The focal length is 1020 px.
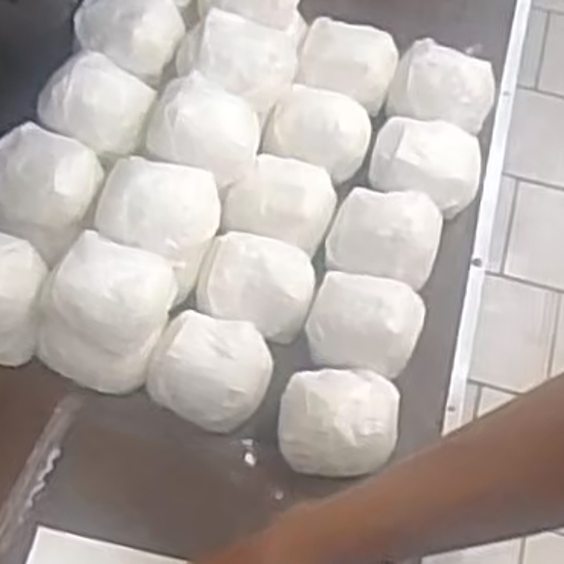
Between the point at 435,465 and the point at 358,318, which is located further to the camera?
the point at 358,318

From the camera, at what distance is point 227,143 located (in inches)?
29.98

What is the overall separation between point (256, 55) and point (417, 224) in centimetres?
18.3

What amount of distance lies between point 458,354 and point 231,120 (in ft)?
0.825

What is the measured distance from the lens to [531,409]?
1.652 feet

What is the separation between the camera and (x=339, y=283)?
2.458ft

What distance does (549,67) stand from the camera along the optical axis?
1.944 meters

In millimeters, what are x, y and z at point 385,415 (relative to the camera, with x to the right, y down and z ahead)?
(71, 93, 710)

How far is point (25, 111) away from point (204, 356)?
246 millimetres

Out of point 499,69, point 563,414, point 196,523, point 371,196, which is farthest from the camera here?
point 499,69

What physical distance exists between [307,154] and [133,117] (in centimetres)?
14.4

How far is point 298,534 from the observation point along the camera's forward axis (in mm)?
535

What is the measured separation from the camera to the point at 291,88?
2.688ft

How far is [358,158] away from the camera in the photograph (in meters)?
0.813

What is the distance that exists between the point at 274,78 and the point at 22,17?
200 millimetres

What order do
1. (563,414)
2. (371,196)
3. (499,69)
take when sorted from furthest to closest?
(499,69), (371,196), (563,414)

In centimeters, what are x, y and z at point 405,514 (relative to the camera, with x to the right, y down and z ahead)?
(6.3, 11.9, 52.4)

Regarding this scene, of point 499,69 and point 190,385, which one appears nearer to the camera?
point 190,385

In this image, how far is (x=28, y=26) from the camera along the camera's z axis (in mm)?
780

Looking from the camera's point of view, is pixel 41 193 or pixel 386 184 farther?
pixel 386 184

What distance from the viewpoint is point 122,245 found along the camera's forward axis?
2.344ft

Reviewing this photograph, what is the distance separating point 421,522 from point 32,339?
13.16 inches

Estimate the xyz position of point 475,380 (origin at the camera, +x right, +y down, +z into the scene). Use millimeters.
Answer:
(314, 162, 1674)
